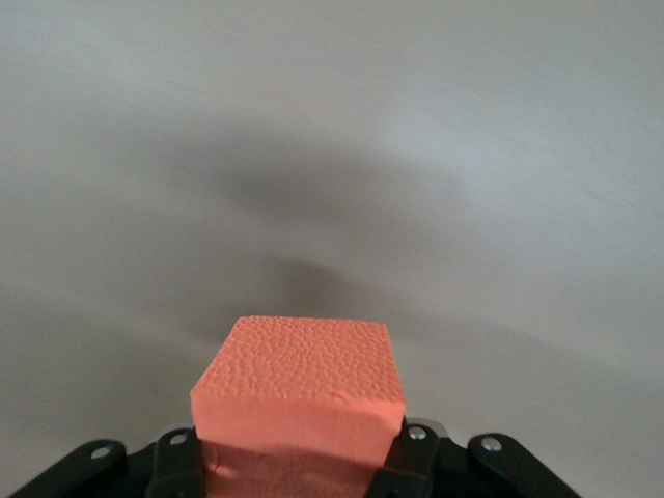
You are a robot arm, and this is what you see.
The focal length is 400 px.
please estimate depth for the orange block @ x=300, y=396
(Unit: centimeters) ~10.9 centimetres
How far does the camera sit from pixel x=438, y=331? (Unit: centimeters) ~23.6 centimetres
Estimate the distance between the camera and pixel x=486, y=39. (Unit: centimeters) ~20.2 centimetres
Distance between pixel x=39, y=477 and the orange block @ x=300, y=396 please
(Unit: centimeters) ~6.6 centimetres
